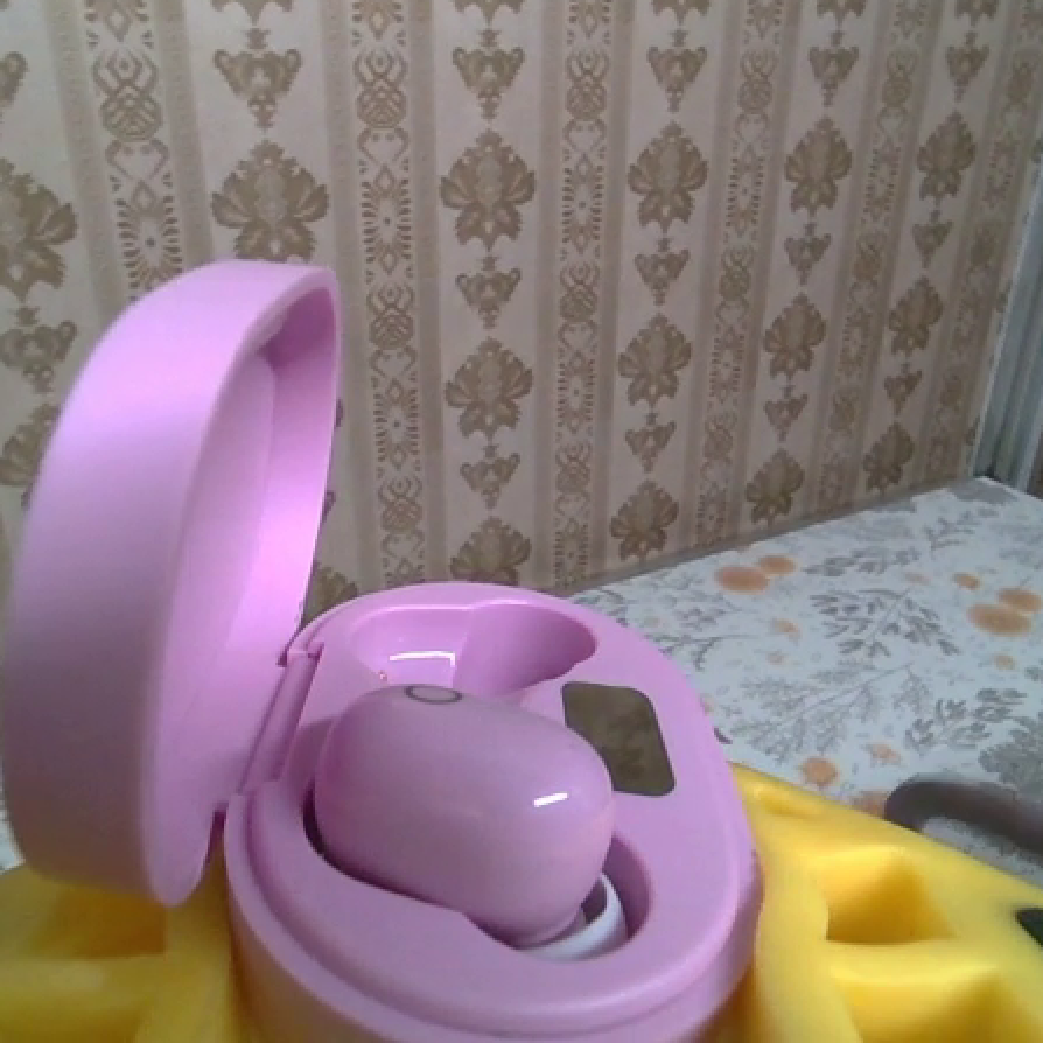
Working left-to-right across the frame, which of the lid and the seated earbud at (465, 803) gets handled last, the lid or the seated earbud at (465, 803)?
the seated earbud
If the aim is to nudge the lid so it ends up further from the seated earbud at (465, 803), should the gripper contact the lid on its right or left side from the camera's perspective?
right
